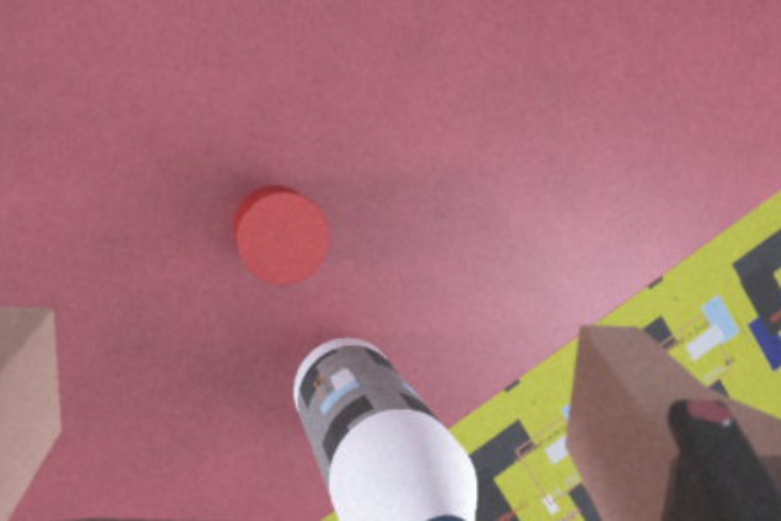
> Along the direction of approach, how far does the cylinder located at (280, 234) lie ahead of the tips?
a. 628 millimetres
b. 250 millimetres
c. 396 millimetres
b
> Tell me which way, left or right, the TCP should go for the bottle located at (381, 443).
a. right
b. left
a
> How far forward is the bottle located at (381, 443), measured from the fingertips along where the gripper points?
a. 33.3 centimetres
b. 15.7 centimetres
b
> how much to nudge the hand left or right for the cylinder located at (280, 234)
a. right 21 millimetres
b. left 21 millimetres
b
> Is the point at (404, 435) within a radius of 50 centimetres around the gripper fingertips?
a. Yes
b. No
a
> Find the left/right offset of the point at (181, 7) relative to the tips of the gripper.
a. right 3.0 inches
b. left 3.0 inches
b
